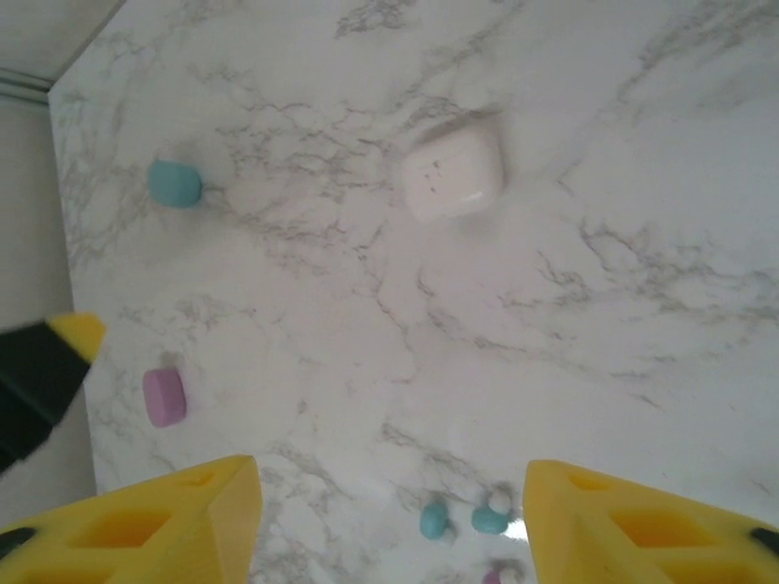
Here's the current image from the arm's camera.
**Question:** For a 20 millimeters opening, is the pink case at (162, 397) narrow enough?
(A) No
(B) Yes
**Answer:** A

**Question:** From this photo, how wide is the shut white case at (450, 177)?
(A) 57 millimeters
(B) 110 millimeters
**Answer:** A

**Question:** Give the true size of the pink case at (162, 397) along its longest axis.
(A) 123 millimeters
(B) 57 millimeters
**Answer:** B

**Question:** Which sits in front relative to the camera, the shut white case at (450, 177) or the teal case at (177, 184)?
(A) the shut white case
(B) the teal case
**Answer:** A

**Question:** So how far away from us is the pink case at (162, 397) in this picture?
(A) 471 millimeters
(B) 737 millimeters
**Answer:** A

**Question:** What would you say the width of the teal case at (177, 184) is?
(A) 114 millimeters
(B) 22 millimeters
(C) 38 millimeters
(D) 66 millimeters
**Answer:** C

